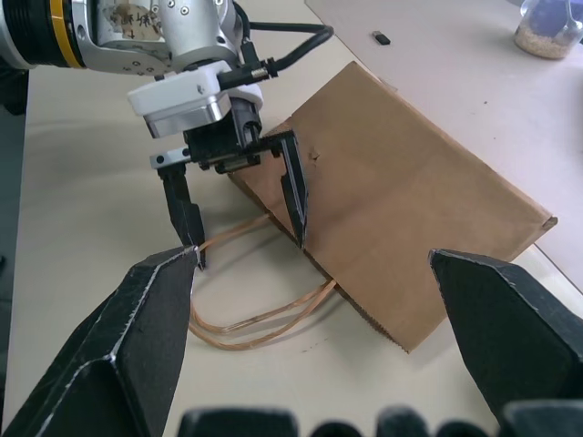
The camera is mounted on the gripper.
How far is the surface at x=90, y=330 from where the picture was taken? Use cm. Digits only.
6.2
Is the surface at x=160, y=352 farther from the camera than the surface at x=51, y=26, or is it the other way around?
surface at x=51, y=26
Does the camera see the surface at x=260, y=340 from a shorter distance than the surface at x=373, y=139? (yes/no)
Yes
What's the range from the camera to the surface at x=104, y=37? Use cm. Digits only.
24.8
distance camera the surface at x=526, y=203
Use cm. Digits only.
23.9
what is distance between the surface at x=90, y=330 and the surface at x=260, y=340
Use cm. Digits only.
18.1
